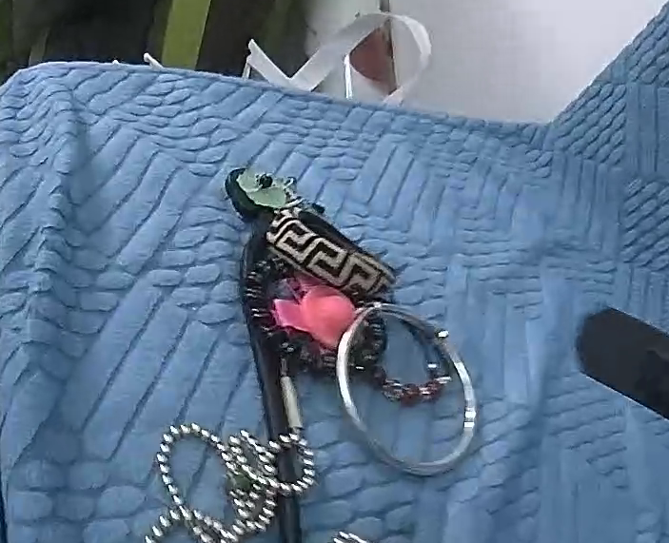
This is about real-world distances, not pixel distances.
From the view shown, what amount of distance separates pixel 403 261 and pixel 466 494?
107 millimetres

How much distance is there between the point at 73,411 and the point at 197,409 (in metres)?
0.04

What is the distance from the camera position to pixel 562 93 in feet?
1.70

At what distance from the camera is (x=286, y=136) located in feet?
0.96

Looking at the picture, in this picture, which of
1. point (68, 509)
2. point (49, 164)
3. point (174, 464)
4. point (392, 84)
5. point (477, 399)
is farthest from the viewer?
point (392, 84)

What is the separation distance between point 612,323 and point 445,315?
0.12 meters

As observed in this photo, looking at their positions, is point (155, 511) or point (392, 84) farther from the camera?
point (392, 84)

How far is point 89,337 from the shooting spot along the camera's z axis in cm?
17.3

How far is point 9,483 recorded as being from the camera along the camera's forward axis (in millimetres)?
130

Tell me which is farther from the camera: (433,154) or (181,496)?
(433,154)

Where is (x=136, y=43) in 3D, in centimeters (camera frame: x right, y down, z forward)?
(-22.0, -28.7, 64.8)

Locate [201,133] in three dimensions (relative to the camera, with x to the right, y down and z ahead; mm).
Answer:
(-59, -66, 266)

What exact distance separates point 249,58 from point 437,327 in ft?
1.51

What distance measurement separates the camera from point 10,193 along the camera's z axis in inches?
7.70

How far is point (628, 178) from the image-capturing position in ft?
1.18

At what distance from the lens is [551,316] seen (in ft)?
0.97

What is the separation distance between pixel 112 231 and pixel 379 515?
138mm

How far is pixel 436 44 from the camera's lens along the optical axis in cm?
65.5

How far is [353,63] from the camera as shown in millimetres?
661

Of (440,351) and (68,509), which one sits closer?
(68,509)

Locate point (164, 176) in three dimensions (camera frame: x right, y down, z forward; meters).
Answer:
(-0.068, -0.041, 0.235)

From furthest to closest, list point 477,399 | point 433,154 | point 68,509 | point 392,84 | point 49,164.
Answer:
point 392,84 > point 433,154 > point 477,399 > point 49,164 > point 68,509

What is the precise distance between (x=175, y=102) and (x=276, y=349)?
148mm
